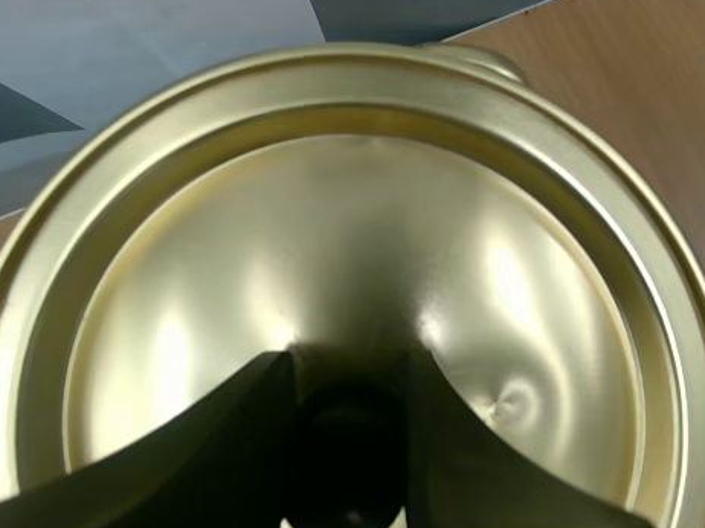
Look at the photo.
By my estimate, the lid near x=373, y=226 is 15cm from the camera.
Seen from the camera, the point at x=571, y=229 lies at a depth of 14cm.
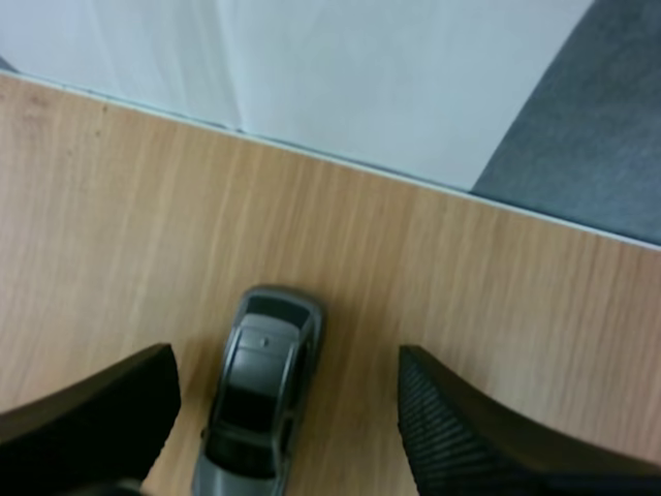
By my estimate, the small grey toy car near x=258, y=393 is 10cm from the camera.
Seen from the camera, the point at x=390, y=226 lies at a depth of 11cm.
